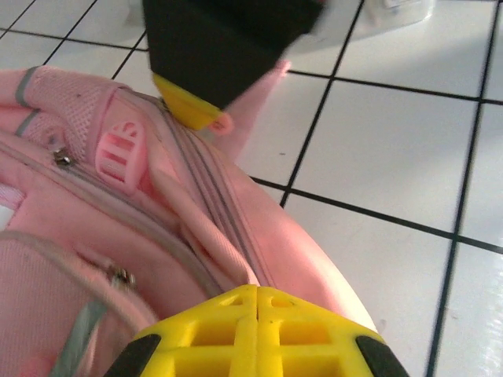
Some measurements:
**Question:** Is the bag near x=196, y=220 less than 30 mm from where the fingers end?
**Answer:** No

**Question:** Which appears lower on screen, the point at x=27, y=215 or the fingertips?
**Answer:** The fingertips

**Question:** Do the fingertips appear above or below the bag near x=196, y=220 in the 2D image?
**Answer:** Below

